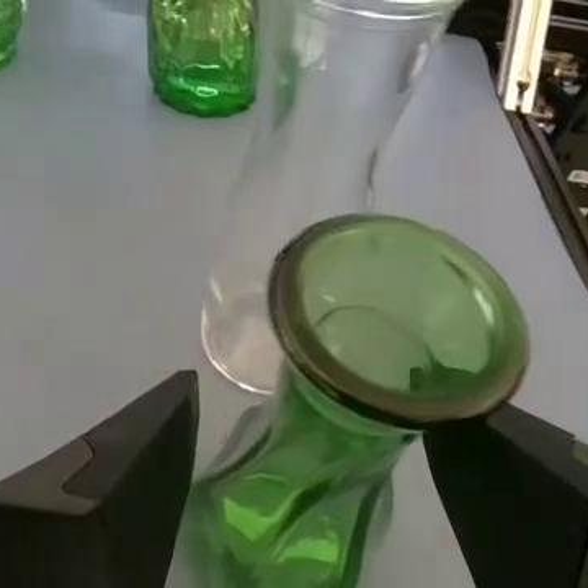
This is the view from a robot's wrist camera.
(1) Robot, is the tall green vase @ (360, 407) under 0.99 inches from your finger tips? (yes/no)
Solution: no
